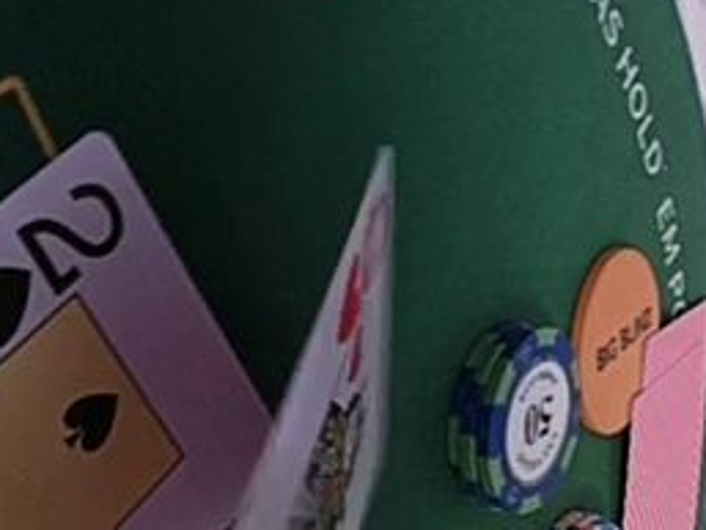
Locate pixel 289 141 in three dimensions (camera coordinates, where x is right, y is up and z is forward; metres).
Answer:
(-0.010, 0.020, 0.149)

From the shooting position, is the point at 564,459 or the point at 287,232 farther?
the point at 564,459

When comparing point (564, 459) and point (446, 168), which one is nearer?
point (446, 168)

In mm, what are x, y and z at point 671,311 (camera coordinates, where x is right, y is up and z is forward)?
(96, -16, 277)

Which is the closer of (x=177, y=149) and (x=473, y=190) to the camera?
(x=177, y=149)

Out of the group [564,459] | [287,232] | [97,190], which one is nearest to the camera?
[97,190]

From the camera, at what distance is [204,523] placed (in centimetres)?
14.0

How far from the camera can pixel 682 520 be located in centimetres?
30.2

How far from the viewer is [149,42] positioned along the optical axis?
12.7 centimetres

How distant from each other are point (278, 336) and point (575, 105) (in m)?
0.110

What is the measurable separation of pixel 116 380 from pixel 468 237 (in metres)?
0.086

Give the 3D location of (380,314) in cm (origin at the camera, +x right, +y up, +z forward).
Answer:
(0.5, -0.9, 16.5)

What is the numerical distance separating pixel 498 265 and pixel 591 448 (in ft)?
0.231

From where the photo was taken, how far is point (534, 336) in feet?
0.635

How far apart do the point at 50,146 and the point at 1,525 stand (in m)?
0.050

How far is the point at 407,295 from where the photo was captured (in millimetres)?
175

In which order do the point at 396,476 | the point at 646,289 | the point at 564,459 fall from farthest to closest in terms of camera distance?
the point at 646,289 → the point at 564,459 → the point at 396,476

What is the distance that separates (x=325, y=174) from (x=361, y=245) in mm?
13

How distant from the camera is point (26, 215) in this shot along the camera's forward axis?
0.372 ft

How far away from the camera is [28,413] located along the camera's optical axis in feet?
0.379

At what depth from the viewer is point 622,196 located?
246 mm

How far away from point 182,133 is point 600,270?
133 millimetres

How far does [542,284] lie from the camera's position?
0.213 metres
